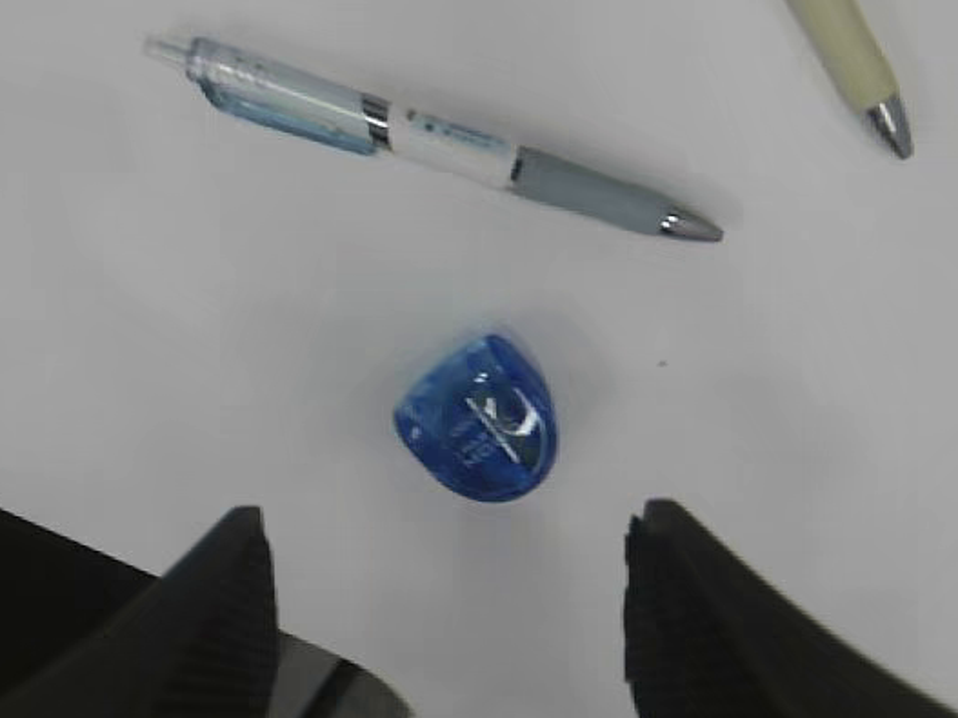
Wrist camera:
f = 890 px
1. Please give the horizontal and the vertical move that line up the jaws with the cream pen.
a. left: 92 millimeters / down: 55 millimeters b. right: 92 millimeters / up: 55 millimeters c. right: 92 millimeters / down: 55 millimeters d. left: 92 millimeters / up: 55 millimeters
b. right: 92 millimeters / up: 55 millimeters
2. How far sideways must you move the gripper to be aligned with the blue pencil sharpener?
right: 10 millimeters
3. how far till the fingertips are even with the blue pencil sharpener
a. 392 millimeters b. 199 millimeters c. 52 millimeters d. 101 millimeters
d. 101 millimeters
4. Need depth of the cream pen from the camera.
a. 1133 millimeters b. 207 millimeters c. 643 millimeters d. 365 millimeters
b. 207 millimeters
